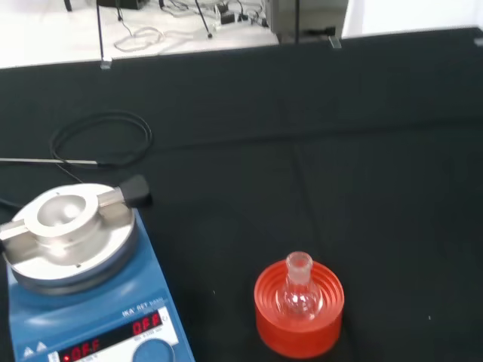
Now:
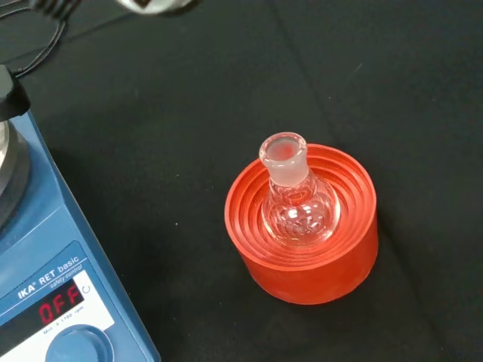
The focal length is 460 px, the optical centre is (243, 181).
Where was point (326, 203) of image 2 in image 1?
[314, 298]
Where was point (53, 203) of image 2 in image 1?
[150, 263]
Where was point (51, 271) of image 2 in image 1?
[145, 303]
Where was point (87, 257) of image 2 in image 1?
[168, 299]
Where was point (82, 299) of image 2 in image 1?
[161, 324]
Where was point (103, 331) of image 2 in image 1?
[171, 346]
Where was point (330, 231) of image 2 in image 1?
[314, 315]
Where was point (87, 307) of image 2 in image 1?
[164, 329]
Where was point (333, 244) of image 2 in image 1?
[315, 322]
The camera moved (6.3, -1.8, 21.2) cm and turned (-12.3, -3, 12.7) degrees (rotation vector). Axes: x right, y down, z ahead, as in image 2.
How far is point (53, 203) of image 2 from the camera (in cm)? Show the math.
Match in image 1: (150, 263)
Lens distortion: small
With the camera's turn undone = (150, 263) rotated by (12.3, 3, -12.7) degrees = (185, 179)
Disparity in x = 185 - 53 = 132 px
Pixels from centre = 185 - 243 = -58 px
Depth = (focal length * move right - pixels from centre * move ahead) / disparity = (460 * 6.3 - (-58) * 21.2) / 132 = (2898 - (-1229.6)) / 132 = 4127.6 / 132 = 31.3 cm
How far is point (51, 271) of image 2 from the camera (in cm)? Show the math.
Match in image 1: (145, 303)
Lens distortion: small
With the camera's turn undone = (145, 303) rotated by (12.3, 3, -12.7) degrees = (190, 217)
Disparity in x = 190 - 51 = 139 px
Pixels from centre = 190 - 243 = -53 px
Depth = (focal length * move right - pixels from centre * move ahead) / disparity = (460 * 6.3 - (-53) * 21.2) / 139 = (2898 - (-1123.6)) / 139 = 4021.6 / 139 = 28.9 cm
